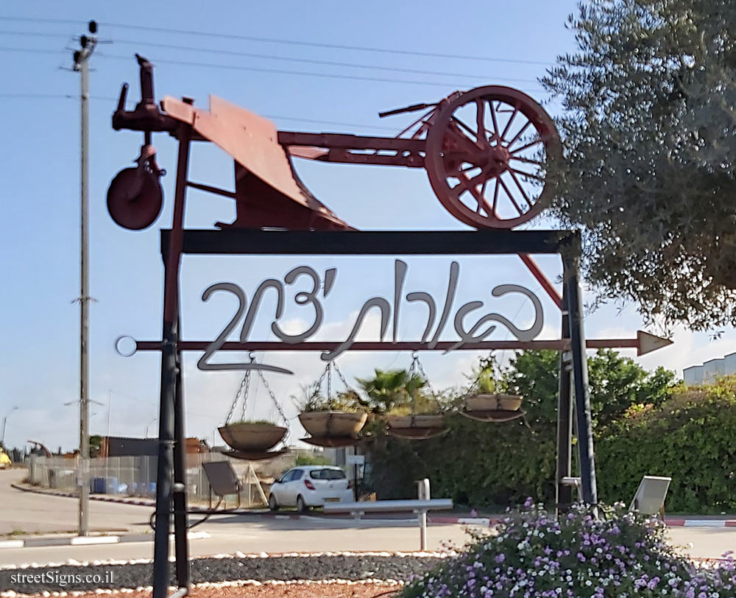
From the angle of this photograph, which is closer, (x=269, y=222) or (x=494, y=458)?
(x=269, y=222)

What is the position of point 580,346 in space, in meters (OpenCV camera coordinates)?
(1.63, 0.36, 7.47)

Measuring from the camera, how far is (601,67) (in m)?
6.07

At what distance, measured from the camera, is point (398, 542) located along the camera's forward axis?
14266mm

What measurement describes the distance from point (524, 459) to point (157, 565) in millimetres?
14232

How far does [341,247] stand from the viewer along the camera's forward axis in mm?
7508

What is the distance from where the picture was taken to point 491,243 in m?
7.63

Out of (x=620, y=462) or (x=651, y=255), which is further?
(x=620, y=462)

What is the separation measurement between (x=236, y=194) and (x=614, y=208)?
352 cm

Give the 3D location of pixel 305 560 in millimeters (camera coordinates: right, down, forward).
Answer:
(-658, 2729, 10180)

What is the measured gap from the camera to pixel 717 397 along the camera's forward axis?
1870 cm

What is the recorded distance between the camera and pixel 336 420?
8.09 m

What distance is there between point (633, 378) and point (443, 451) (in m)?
4.37

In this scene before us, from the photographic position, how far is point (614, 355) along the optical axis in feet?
68.5

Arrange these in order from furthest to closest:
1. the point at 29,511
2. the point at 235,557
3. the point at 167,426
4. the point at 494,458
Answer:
the point at 29,511 > the point at 494,458 > the point at 235,557 > the point at 167,426

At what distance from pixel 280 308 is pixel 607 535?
3.01 meters

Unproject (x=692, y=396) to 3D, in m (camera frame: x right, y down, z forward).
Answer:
(6.42, 1.93, 19.27)

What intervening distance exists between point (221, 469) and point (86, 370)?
10376mm

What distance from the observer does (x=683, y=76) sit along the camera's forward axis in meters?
5.55

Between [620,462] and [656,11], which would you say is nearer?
[656,11]

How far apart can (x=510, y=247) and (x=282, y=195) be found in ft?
6.24

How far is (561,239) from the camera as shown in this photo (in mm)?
6875

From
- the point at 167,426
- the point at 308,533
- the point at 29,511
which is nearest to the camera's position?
the point at 167,426
